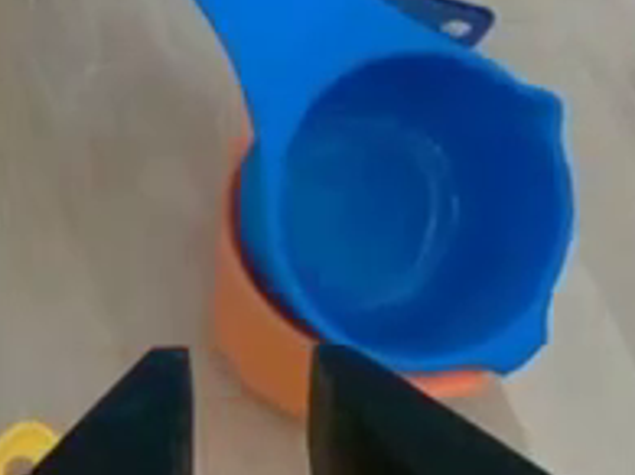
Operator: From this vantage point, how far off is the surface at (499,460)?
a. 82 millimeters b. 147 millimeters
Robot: a
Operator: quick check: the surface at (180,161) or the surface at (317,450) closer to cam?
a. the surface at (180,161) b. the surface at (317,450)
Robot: b
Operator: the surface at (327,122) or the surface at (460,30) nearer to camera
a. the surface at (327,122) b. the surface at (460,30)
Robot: a
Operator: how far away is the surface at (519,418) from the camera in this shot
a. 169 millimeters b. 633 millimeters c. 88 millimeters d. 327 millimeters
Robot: d
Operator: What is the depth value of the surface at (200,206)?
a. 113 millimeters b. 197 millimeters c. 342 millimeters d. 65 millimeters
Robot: c
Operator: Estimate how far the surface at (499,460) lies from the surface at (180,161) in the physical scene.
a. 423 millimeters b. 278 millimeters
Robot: b
